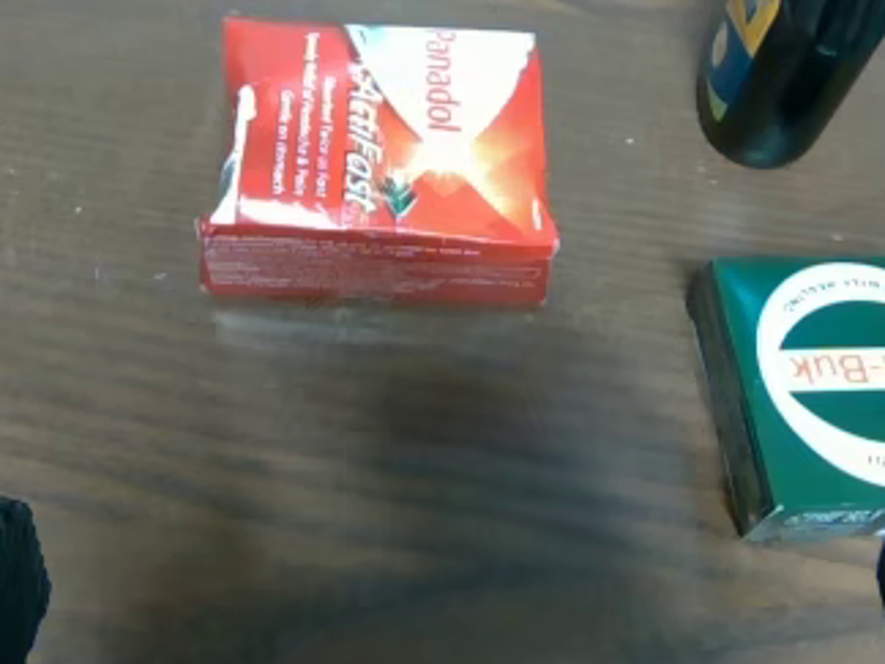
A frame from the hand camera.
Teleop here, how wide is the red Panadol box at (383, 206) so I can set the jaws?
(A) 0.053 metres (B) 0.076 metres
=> B
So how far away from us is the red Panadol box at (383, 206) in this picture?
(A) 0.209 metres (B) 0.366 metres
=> A
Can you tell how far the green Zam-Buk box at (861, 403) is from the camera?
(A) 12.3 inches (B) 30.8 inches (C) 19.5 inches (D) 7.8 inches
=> D
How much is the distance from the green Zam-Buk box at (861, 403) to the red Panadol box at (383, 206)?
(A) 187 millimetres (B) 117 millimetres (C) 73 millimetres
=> B
